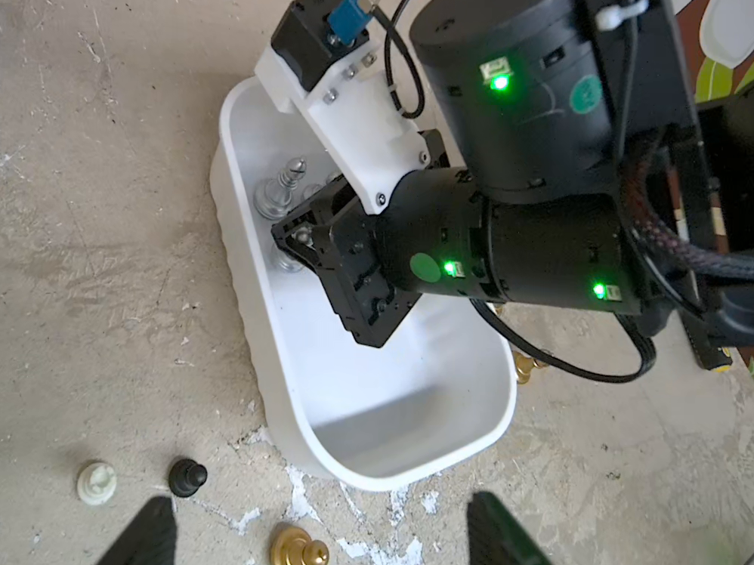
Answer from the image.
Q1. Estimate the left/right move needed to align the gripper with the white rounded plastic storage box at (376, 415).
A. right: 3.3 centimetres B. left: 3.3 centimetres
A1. A

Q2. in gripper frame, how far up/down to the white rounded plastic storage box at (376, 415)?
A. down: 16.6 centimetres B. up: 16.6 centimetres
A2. A

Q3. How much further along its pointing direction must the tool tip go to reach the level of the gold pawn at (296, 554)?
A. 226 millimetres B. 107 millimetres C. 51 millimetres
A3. B

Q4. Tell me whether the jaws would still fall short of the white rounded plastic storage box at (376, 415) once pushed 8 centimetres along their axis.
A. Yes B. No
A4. A

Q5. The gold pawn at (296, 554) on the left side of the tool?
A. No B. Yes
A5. B

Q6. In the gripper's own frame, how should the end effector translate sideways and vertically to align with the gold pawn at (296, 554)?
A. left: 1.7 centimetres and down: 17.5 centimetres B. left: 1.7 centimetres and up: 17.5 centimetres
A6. A

